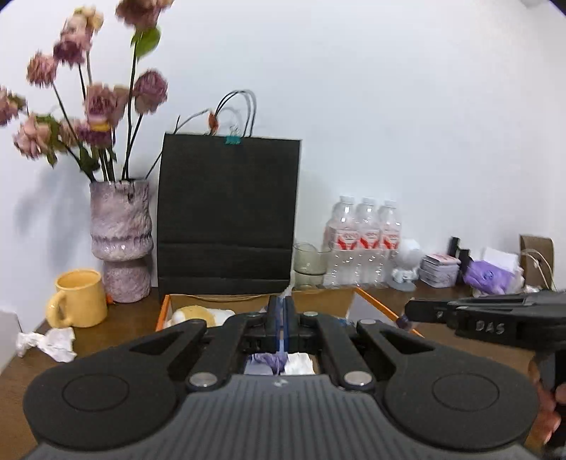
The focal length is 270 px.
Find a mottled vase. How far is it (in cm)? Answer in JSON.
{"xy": [120, 241], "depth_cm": 41.9}
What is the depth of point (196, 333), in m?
0.09
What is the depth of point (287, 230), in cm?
48.7
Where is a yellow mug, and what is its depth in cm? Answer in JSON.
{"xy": [80, 299], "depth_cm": 33.6}
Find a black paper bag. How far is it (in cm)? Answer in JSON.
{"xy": [228, 216], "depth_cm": 46.7}
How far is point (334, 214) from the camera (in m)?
0.61
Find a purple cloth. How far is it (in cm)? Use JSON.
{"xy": [265, 361], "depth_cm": 28.5}
